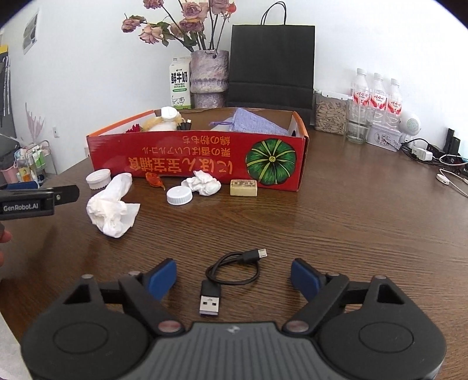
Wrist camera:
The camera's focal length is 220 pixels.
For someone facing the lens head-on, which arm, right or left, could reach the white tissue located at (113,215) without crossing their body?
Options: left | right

right

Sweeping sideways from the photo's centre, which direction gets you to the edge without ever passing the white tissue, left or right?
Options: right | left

right

